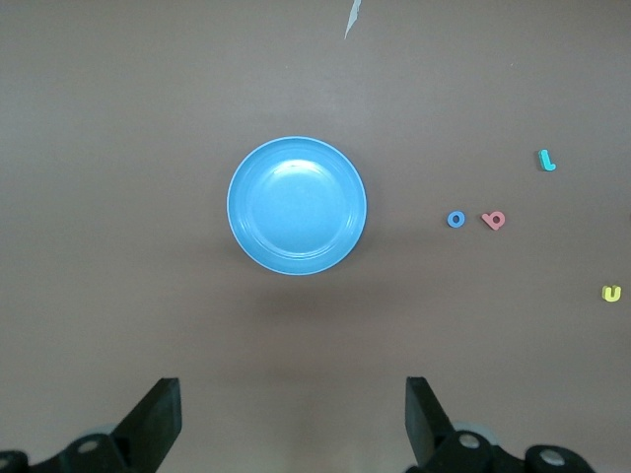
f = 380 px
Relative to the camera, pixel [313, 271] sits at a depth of 56.1 cm.
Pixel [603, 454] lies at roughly 64.3 cm from the camera.
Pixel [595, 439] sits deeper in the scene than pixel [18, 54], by 11.4 cm.
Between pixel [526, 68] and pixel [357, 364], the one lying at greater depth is pixel [357, 364].
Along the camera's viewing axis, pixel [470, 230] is 56.9 cm out.
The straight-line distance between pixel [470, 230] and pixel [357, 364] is 27.4 cm.
